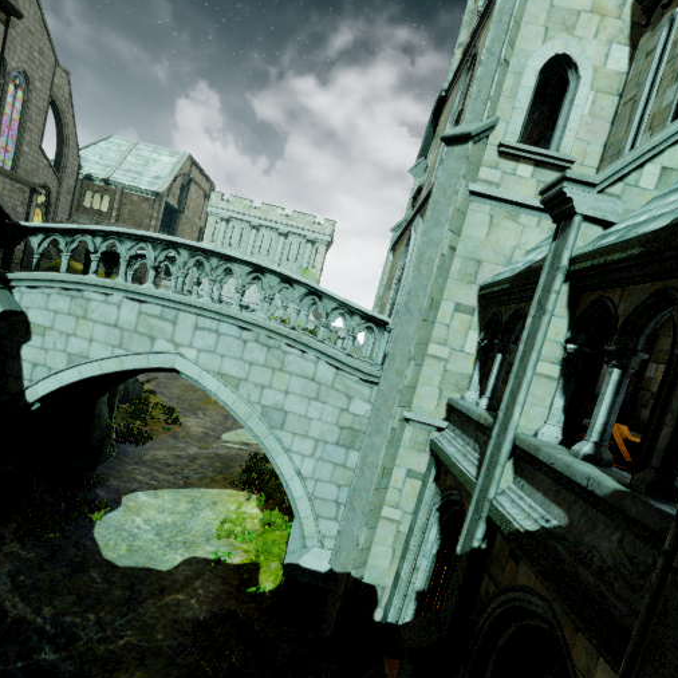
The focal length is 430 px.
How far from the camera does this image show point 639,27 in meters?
9.15

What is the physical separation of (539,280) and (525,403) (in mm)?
1708

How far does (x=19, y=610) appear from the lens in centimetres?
771

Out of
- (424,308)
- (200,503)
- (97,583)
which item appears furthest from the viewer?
(200,503)

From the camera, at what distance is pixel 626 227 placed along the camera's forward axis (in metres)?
5.17

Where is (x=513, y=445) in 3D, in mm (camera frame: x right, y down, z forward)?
(2287, 1429, 5761)

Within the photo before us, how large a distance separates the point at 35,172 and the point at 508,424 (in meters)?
39.9

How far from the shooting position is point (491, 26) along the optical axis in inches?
361

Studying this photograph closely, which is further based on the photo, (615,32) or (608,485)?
(615,32)

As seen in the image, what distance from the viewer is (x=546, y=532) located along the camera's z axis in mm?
4581

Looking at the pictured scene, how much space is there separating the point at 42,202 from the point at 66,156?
461 cm

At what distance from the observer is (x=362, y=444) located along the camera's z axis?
9057 mm

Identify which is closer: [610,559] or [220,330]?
[610,559]

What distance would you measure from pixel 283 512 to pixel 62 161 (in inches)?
1460

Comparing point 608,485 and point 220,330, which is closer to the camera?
point 608,485

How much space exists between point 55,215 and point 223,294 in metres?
16.9

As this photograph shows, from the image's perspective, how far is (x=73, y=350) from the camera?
30.5ft

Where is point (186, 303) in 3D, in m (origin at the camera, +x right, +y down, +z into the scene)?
(-3.33, -0.75, 9.16)

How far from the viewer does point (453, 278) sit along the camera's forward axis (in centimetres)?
914

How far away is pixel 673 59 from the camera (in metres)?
7.64

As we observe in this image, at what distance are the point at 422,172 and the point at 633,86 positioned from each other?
8.00m

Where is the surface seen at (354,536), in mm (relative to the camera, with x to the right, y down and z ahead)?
(304, 4186, 8798)

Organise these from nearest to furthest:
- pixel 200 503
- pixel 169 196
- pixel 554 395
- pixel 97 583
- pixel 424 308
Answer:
pixel 554 395, pixel 424 308, pixel 97 583, pixel 200 503, pixel 169 196
